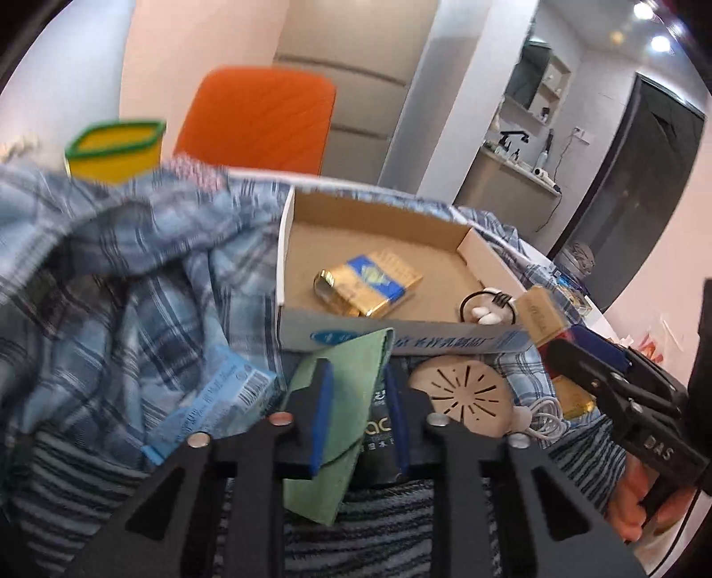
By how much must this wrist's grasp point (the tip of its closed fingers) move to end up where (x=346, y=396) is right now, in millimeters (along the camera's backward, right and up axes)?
(20, -3, -7)

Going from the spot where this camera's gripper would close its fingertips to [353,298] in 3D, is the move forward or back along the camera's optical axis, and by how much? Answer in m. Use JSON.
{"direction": "forward", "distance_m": 0.070}

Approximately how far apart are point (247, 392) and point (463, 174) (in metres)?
1.416

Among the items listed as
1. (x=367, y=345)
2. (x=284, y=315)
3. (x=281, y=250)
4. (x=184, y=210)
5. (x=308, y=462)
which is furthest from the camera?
(x=184, y=210)

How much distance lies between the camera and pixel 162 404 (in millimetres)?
118

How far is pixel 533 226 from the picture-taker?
1569mm

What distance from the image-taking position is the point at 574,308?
11.68 inches

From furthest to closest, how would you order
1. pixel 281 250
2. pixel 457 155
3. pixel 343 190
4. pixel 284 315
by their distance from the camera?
pixel 457 155 > pixel 343 190 > pixel 281 250 > pixel 284 315

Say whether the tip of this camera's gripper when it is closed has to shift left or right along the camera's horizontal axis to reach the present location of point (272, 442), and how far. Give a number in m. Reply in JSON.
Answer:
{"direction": "left", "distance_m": 0.023}

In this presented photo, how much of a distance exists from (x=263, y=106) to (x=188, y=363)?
55.5 centimetres

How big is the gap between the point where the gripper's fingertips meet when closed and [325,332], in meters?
0.040

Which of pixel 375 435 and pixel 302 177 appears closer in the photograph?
pixel 375 435

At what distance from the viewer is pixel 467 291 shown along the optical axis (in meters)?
0.293

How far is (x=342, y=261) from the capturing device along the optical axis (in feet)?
0.866

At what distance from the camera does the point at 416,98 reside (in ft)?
3.918

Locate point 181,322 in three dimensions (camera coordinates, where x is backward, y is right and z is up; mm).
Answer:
(-162, -120, -18)

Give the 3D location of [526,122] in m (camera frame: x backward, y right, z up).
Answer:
(-1.372, 1.231, 1.257)

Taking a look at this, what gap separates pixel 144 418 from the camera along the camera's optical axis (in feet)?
0.351

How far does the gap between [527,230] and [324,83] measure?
1709 millimetres

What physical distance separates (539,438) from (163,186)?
1.450 feet

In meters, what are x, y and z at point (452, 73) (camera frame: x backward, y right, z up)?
(-0.895, 0.455, 1.042)

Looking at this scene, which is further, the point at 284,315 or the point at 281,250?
the point at 281,250

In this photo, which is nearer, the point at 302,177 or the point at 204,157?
the point at 302,177

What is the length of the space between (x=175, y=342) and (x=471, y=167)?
60.40 inches

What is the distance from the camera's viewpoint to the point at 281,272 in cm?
16.2

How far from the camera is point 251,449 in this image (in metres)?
0.062

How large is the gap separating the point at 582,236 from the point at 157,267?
2672 mm
